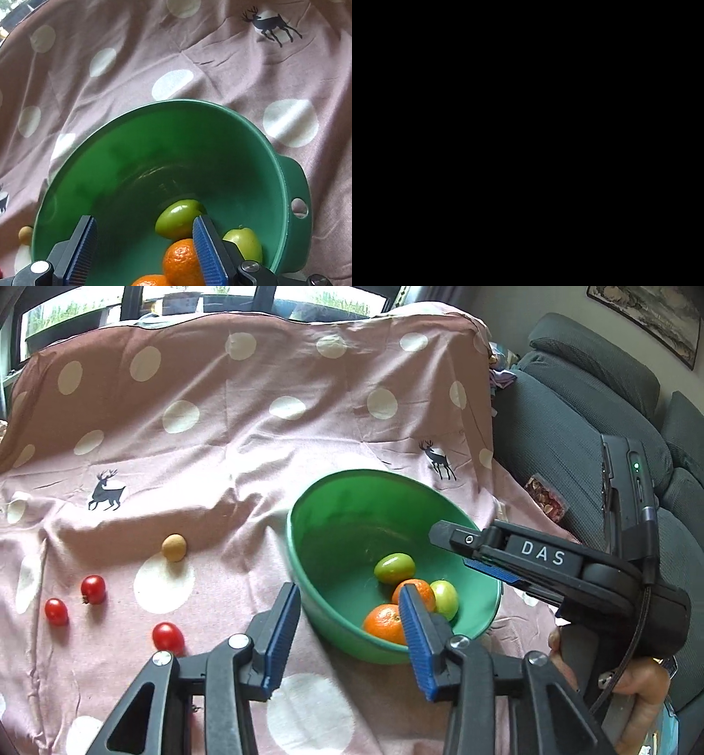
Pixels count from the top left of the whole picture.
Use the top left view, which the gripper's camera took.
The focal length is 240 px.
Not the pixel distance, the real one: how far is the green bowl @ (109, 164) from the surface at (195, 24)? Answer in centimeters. 29.5
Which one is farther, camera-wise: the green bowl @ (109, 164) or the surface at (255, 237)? green bowl @ (109, 164)
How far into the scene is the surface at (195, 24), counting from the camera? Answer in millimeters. 393
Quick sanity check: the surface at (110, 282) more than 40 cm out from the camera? No.
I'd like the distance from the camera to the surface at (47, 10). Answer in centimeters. 45.0
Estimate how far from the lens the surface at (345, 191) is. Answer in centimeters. 17.5
